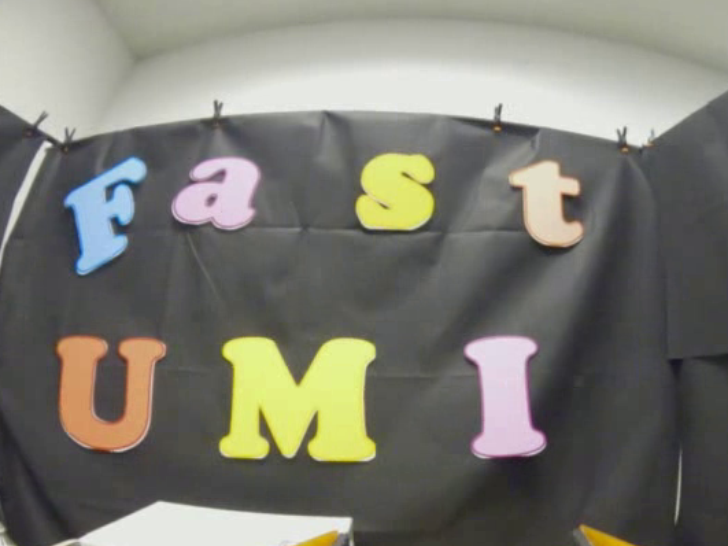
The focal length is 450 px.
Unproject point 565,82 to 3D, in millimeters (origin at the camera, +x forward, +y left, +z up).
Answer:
(1501, -740, 923)

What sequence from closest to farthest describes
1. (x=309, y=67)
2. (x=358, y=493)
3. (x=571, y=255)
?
(x=358, y=493)
(x=571, y=255)
(x=309, y=67)

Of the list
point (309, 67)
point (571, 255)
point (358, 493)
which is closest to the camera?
point (358, 493)

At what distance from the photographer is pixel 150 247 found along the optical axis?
1039 mm

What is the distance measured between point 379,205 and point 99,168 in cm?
85.1

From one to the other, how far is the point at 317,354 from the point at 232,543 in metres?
0.50

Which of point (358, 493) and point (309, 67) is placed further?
point (309, 67)

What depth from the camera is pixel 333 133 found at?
1.16 metres

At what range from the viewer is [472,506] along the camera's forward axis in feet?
2.52

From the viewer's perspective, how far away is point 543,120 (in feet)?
3.97

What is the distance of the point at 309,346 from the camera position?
957 mm

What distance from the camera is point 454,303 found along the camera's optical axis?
0.97m

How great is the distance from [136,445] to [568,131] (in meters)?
1.52

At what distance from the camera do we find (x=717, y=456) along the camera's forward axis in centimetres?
63.0

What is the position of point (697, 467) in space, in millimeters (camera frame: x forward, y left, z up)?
(674, -734, -457)

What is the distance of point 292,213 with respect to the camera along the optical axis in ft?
3.53

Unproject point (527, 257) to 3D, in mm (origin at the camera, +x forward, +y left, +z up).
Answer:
(1001, -384, 53)

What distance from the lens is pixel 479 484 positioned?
2.580ft

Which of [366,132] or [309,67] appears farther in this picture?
[309,67]

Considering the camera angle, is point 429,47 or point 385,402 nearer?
point 385,402

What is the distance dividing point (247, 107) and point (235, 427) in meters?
1.06

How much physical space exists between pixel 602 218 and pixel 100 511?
5.041 feet

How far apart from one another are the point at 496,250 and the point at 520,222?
0.382ft
